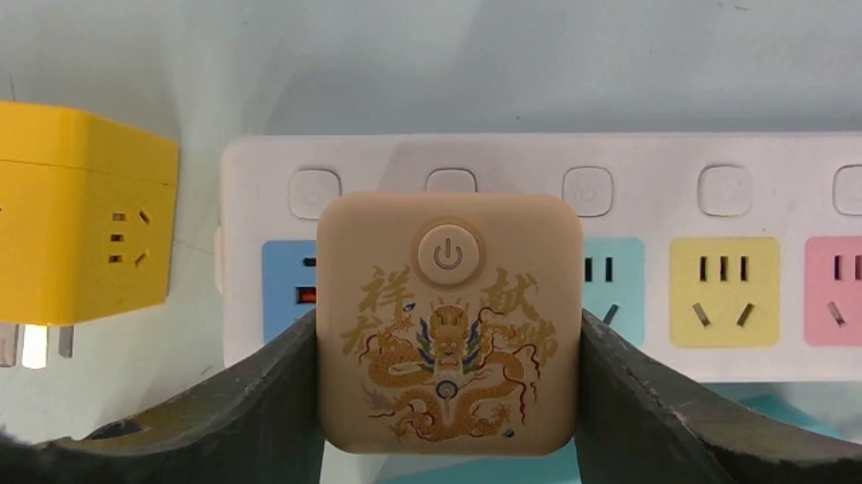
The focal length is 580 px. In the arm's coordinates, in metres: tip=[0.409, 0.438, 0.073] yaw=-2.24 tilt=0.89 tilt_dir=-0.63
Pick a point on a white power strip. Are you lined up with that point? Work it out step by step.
White power strip: at (736, 255)
Where the gripper would land if lowered vertically: (449, 322)
Offset right in the image ≈ 0.087 m
Offset up in the image ≈ 0.018 m
Image right, in the arm's axes = (cos(yaw), sin(yaw)) = (cos(-2.24), sin(-2.24)) = (-0.620, -0.784)
Image up, in the arm's axes = (-sin(yaw), cos(yaw)) = (0.784, -0.620)
Move = offset right × image right + offset up × image up = 0.087 × (-0.620, -0.784) + 0.018 × (0.784, -0.620) = (-0.040, -0.079) m
Target = tip + move = (0.409, 0.438) + (-0.040, -0.079) = (0.369, 0.359) m
Distance to move = √((-0.040)² + (-0.079)²) = 0.089 m
Lined up (within 0.02 m)? 0.089 ≥ 0.02, so no
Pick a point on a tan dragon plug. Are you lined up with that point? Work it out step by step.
Tan dragon plug: at (449, 268)
Where the gripper would land if lowered vertically: (449, 322)
Offset right in the image ≈ 0.002 m
Offset up in the image ≈ 0.014 m
Image right, in the arm's axes = (cos(yaw), sin(yaw)) = (cos(-2.24), sin(-2.24)) = (-0.620, -0.784)
Image up, in the arm's axes = (-sin(yaw), cos(yaw)) = (0.784, -0.620)
Move = offset right × image right + offset up × image up = 0.002 × (-0.620, -0.784) + 0.014 × (0.784, -0.620) = (0.010, -0.010) m
Target = tip + move = (0.409, 0.438) + (0.010, -0.010) = (0.419, 0.428) m
Distance to move = √(0.010² + (-0.010)²) = 0.014 m
Lined up (within 0.02 m)? 0.014 < 0.02, so yes
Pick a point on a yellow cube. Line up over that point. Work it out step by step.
Yellow cube: at (11, 221)
Where the gripper would land if lowered vertically: (449, 322)
Offset right in the image ≈ -0.114 m
Offset up in the image ≈ 0.025 m
Image right, in the arm's axes = (cos(yaw), sin(yaw)) = (cos(-2.24), sin(-2.24)) = (-0.620, -0.784)
Image up, in the arm's axes = (-sin(yaw), cos(yaw)) = (0.784, -0.620)
Move = offset right × image right + offset up × image up = -0.114 × (-0.620, -0.784) + 0.025 × (0.784, -0.620) = (0.090, 0.074) m
Target = tip + move = (0.409, 0.438) + (0.090, 0.074) = (0.499, 0.512) m
Distance to move = √(0.090² + 0.074²) = 0.117 m
Already lined up (within 0.02 m)? 0.117 ≥ 0.02, so no
